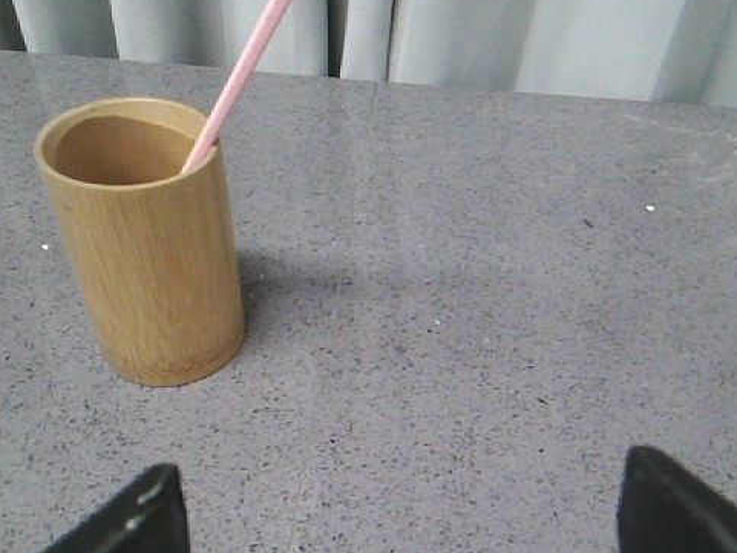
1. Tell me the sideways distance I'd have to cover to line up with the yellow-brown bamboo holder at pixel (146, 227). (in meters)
left 0.114m
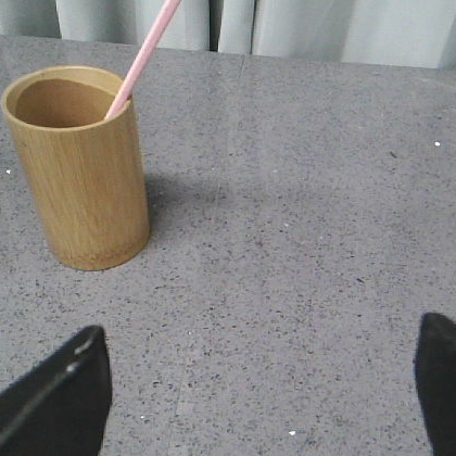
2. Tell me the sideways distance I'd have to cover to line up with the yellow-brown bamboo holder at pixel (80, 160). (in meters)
left 0.115m
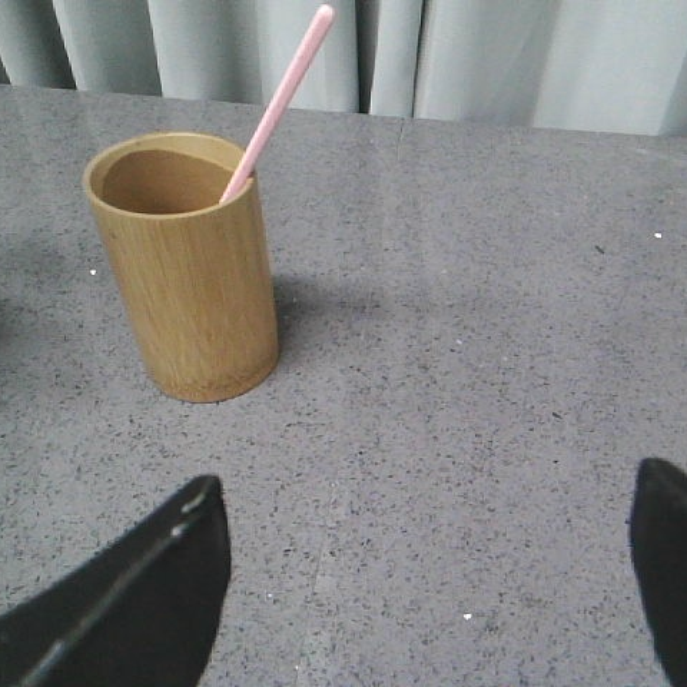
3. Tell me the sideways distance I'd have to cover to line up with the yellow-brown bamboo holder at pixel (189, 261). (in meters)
left 0.116m
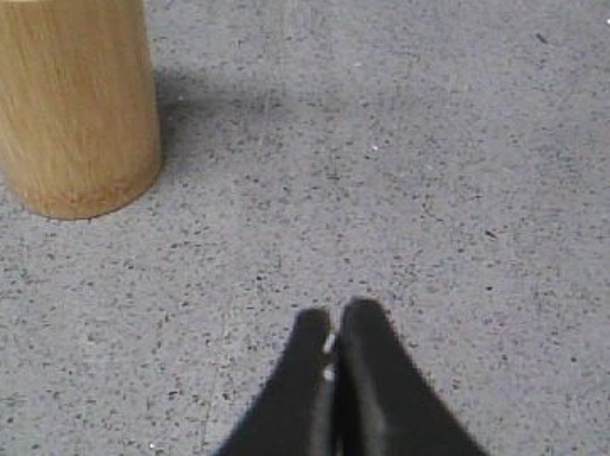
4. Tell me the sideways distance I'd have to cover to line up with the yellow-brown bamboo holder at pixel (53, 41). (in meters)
left 0.115m
